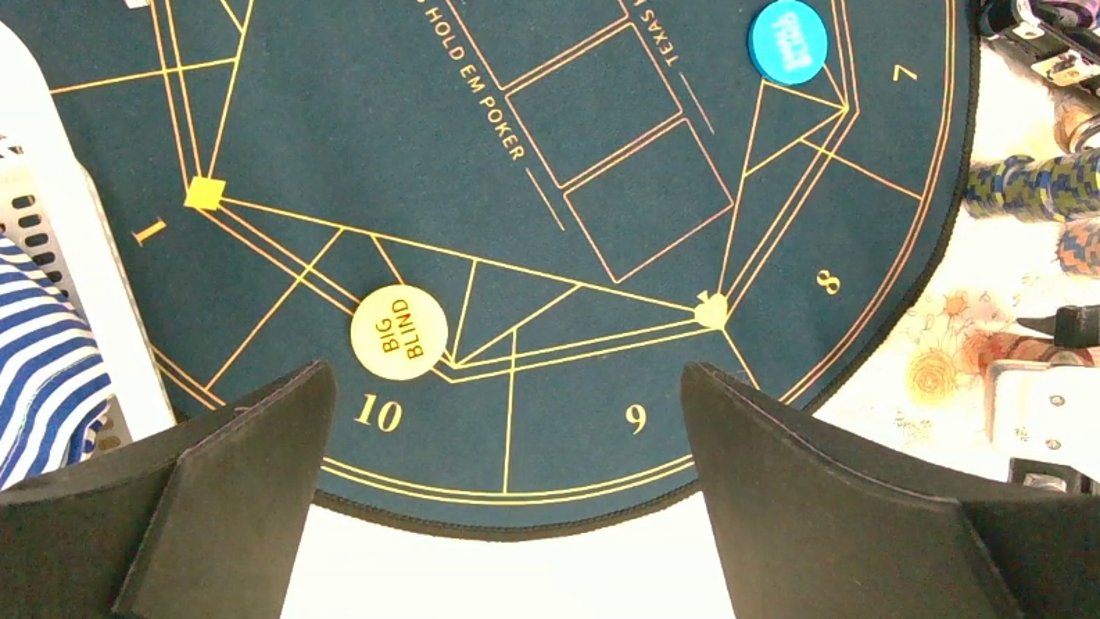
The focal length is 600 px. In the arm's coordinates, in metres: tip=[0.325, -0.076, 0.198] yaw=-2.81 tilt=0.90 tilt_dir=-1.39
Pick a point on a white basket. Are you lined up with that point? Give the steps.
White basket: pixel (7, 174)
Going straight down, the gripper lands at: (451, 329)
Offset right in the image: about -0.212 m
Offset up in the image: about 0.075 m
Image right, in the arm's axes = (cos(yaw), sin(yaw)) = (cos(-2.81), sin(-2.81)) = (-0.946, -0.326)
Image up, in the arm's axes = (-sin(yaw), cos(yaw)) = (0.326, -0.946)
Move = offset right * image right + offset up * image up = -0.212 * (-0.946, -0.326) + 0.075 * (0.326, -0.946) = (0.225, -0.002) m
Target = tip + move = (0.325, -0.076) + (0.225, -0.002) = (0.550, -0.078) m
Distance to move = sqrt(0.225^2 + (-0.002)^2) = 0.225 m
Lined up (within 0.02 m)? 0.225 >= 0.02, so no
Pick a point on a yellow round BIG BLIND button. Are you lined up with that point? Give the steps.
Yellow round BIG BLIND button: pixel (400, 319)
Going straight down, the gripper lands at: (451, 329)
Offset right in the image: about -0.028 m
Offset up in the image: about 0.005 m
Image right, in the arm's axes = (cos(yaw), sin(yaw)) = (cos(-2.81), sin(-2.81)) = (-0.946, -0.326)
Image up, in the arm's axes = (-sin(yaw), cos(yaw)) = (0.326, -0.946)
Move = offset right * image right + offset up * image up = -0.028 * (-0.946, -0.326) + 0.005 * (0.326, -0.946) = (0.028, 0.004) m
Target = tip + move = (0.325, -0.076) + (0.028, 0.004) = (0.353, -0.072) m
Distance to move = sqrt(0.028^2 + 0.004^2) = 0.028 m
Lined up (within 0.02 m)? 0.028 >= 0.02, so no
